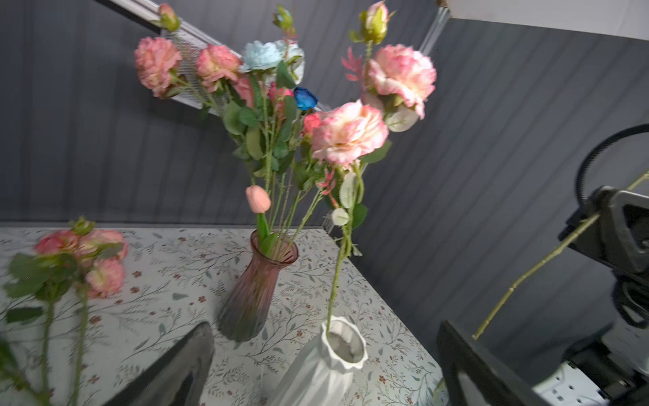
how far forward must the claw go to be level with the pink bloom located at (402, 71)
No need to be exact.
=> 0.17 m
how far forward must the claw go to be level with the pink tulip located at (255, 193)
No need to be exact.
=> 0.28 m
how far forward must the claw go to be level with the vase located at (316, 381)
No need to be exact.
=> 0.10 m
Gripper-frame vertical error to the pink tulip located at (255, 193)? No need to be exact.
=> 0.07 m down
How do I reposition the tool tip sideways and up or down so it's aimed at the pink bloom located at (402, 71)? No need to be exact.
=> 0.07 m right, 0.10 m up
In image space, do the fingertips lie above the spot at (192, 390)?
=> yes
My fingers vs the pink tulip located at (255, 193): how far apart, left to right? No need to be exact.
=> 0.11 m left
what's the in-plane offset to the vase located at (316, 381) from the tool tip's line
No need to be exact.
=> 0.01 m left, 0.23 m down
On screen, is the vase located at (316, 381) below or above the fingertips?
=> below
